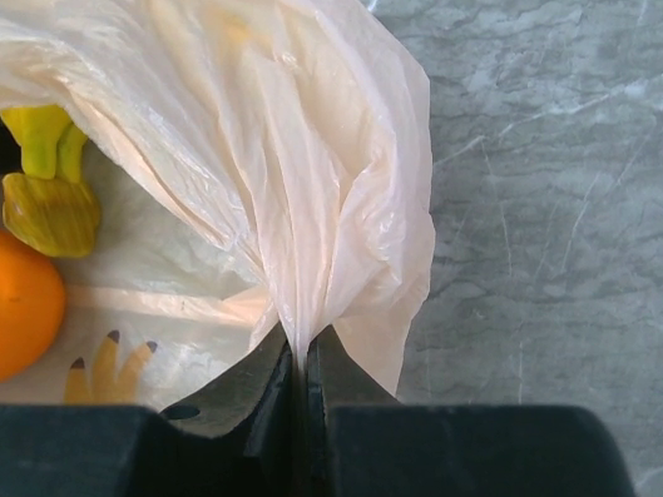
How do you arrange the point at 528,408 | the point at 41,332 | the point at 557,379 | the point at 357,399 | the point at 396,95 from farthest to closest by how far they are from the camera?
1. the point at 41,332
2. the point at 557,379
3. the point at 396,95
4. the point at 357,399
5. the point at 528,408

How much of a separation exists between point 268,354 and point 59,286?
0.210 meters

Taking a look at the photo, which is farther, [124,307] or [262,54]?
[124,307]

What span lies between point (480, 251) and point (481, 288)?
1.8 cm

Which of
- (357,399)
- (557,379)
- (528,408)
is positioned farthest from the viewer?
(557,379)

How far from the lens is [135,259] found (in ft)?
0.883

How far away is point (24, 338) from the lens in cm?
25.0

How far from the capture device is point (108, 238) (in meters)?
0.274

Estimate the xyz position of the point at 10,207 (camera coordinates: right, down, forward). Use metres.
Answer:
(-0.160, -0.021, 0.241)

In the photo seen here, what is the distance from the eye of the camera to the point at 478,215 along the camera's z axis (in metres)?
0.240

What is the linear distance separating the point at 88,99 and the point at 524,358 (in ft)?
0.689

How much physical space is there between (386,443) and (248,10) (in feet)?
0.607

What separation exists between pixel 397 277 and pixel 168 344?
15.7 centimetres

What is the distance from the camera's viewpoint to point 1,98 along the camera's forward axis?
0.561 ft

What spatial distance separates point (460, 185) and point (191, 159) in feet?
0.452

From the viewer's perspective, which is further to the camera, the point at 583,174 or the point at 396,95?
the point at 583,174

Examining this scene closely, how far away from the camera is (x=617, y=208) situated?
230mm

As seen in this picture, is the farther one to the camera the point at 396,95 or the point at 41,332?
the point at 41,332

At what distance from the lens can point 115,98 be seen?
163 millimetres

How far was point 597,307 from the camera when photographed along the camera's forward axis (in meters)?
0.226

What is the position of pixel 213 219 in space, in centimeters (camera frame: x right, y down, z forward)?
(-3.8, -0.9, 15.9)

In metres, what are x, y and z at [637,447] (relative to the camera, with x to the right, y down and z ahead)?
(0.136, 0.089, 0.216)

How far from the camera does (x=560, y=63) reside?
0.242 m
